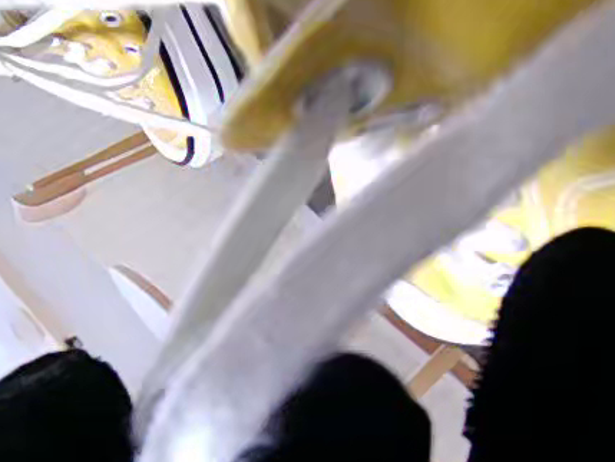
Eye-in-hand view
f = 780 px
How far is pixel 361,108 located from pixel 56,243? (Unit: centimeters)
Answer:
41.5 centimeters
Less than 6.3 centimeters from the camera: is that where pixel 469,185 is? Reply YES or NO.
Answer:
NO
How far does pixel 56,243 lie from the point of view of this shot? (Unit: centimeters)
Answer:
47.8 centimeters
